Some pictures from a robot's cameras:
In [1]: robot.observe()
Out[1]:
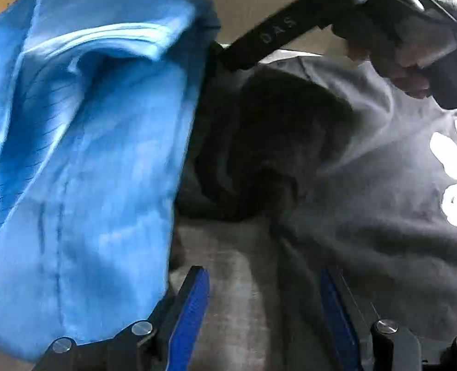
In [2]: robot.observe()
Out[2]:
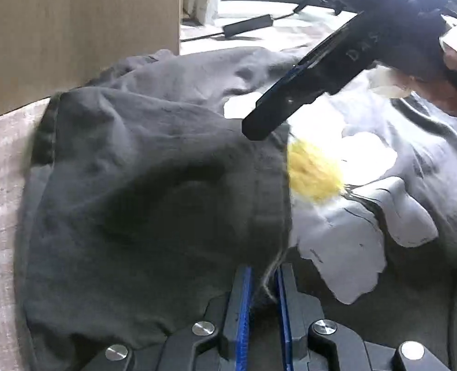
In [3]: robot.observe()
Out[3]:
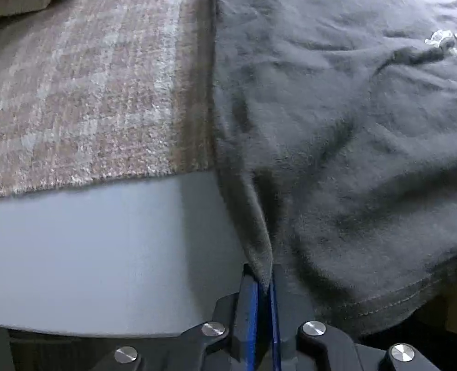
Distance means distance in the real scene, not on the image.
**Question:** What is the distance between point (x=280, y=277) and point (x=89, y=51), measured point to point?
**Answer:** Roughly 18.0 centimeters.

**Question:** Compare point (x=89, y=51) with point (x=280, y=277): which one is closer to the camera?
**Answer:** Point (x=280, y=277).

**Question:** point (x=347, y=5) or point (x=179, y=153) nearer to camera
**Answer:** Point (x=179, y=153).

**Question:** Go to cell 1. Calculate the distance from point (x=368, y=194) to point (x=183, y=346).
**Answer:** Roughly 16.4 centimeters.

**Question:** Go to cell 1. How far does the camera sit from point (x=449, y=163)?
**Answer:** Roughly 20.5 centimeters.

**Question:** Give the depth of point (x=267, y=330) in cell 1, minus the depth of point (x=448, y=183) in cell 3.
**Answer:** 2.7 centimeters.

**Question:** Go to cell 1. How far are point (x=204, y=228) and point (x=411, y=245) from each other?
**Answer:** Roughly 14.4 centimeters.

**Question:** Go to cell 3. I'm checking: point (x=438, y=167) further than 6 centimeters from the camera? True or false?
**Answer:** True.

